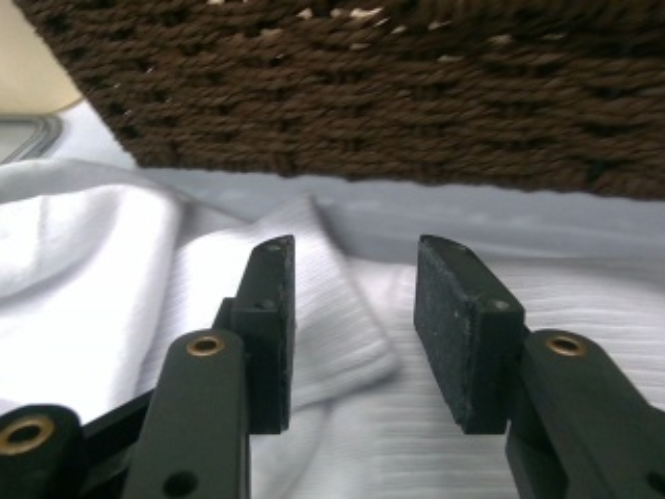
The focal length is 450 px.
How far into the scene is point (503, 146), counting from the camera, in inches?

Around 5.2 inches

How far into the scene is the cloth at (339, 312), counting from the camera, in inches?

Around 4.0 inches

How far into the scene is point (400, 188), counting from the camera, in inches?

Around 6.1 inches

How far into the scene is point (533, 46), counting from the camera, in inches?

Around 4.4 inches

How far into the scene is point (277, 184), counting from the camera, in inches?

Around 6.8 inches

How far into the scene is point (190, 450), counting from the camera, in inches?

Around 1.9 inches

